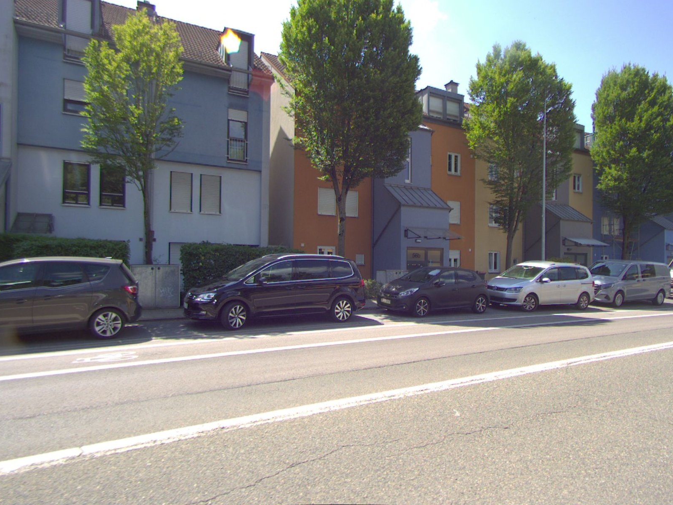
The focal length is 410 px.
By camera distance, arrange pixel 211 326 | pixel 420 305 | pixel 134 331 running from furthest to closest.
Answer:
1. pixel 420 305
2. pixel 211 326
3. pixel 134 331

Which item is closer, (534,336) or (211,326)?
(534,336)

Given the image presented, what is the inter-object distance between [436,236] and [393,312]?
8433 millimetres

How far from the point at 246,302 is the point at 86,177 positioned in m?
9.26

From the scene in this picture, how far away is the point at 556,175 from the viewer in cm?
2136

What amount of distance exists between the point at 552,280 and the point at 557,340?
865 centimetres

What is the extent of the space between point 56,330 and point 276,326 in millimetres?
4642

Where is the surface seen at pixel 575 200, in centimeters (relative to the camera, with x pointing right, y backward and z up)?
(1675, -2877, 352)

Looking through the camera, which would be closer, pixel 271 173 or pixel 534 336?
pixel 534 336

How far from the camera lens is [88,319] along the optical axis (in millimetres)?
8381

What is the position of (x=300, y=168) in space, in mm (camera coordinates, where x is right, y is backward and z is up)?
(-1689, -19576, 3794)

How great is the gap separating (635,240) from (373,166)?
79.2ft

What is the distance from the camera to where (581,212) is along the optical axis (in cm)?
2907

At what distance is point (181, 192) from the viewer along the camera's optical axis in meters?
16.6

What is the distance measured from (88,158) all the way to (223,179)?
5.30 meters

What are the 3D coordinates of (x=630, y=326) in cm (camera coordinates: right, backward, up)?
(672, -932, -161)

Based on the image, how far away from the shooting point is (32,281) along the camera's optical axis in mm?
8022

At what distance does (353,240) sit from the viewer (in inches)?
820

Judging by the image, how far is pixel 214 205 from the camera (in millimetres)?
17105

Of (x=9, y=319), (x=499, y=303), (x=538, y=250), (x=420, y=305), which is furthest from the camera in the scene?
(x=538, y=250)

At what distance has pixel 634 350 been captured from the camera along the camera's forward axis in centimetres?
657

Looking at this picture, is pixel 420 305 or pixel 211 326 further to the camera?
pixel 420 305

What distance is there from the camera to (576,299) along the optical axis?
1572 centimetres
